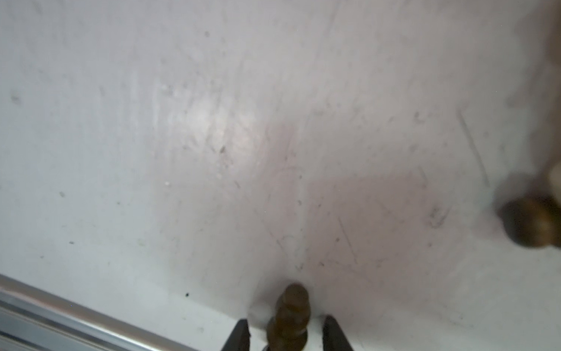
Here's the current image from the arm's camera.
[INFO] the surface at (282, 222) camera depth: 79mm.
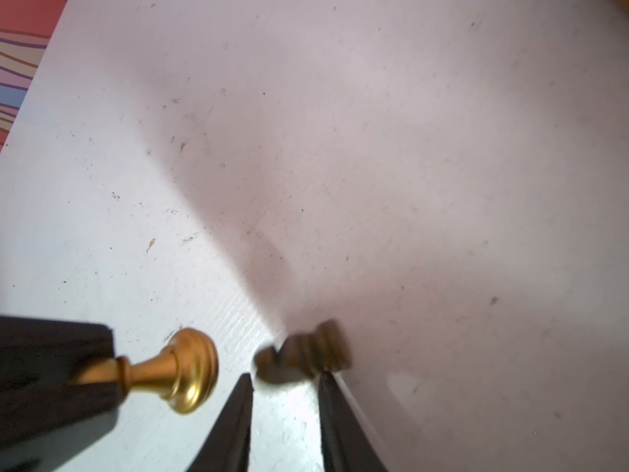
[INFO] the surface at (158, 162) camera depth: 175mm.
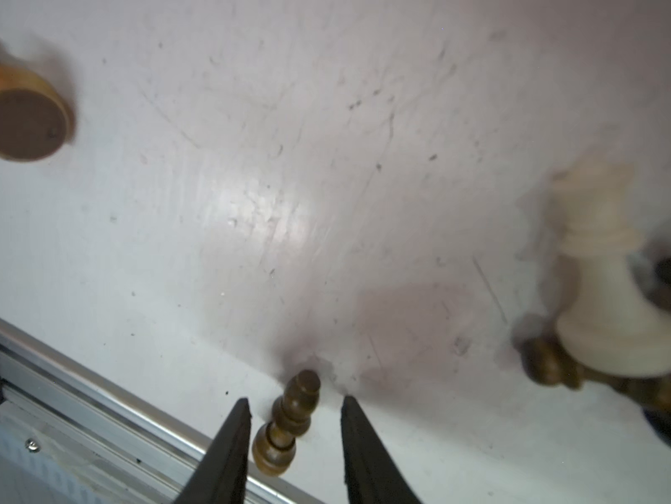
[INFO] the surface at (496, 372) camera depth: 95mm.
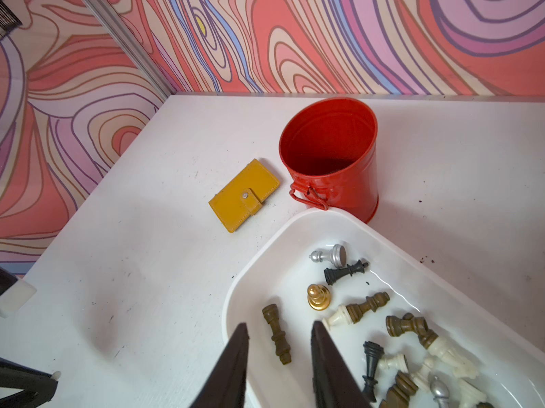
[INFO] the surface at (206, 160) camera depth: 477mm.
